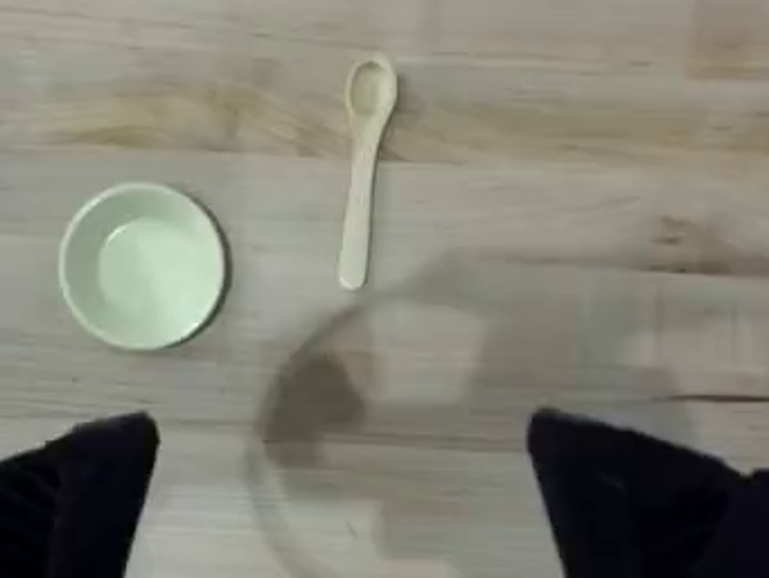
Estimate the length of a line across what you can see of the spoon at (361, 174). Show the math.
Actual size ≈ 11.0 cm
Opposite edges: (347, 287), (376, 56)
Size in the image = √((376 - 347)² + (287 - 56)²) = 233 px
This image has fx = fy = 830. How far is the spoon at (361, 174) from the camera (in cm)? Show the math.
Depth = focal length · actual size / size in the image = 830 · 11.0 / 233 = 39.2 cm
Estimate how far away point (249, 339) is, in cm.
40.1
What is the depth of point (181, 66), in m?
0.397
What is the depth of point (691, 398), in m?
0.390
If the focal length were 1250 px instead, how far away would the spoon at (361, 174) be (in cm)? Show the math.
Depth = focal length · actual size / size in the image = 1250 · 11.0 / 233 = 59.0 cm
